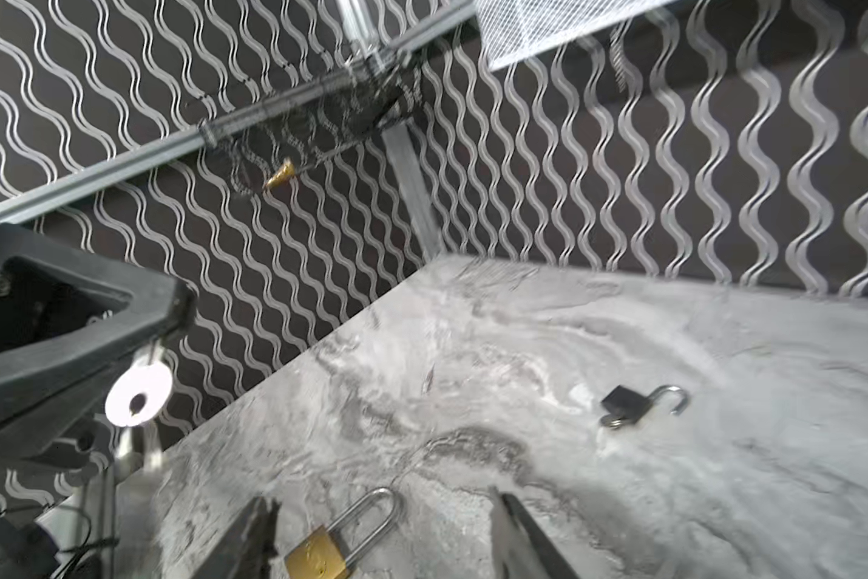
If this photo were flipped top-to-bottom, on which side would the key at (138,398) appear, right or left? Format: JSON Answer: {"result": "left"}
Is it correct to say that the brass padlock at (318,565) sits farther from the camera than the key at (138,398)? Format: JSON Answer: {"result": "yes"}
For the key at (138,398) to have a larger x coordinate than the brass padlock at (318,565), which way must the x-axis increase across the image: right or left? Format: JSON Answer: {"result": "left"}
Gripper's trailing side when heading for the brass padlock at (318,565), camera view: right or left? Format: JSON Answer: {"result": "right"}
